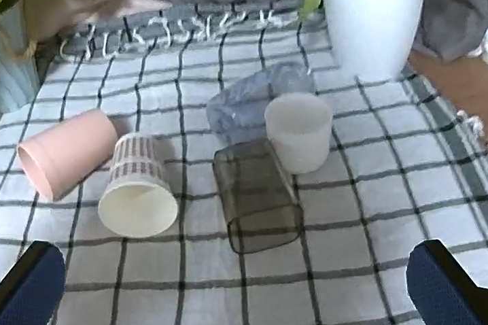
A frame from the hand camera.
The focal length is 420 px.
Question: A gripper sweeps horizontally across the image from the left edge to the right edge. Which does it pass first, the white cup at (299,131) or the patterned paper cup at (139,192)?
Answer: the patterned paper cup

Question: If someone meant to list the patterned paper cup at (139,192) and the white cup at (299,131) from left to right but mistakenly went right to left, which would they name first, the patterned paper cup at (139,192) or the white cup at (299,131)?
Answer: the white cup

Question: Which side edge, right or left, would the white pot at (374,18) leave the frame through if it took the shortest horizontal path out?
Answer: right

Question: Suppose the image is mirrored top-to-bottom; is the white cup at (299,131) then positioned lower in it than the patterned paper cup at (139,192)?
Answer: yes

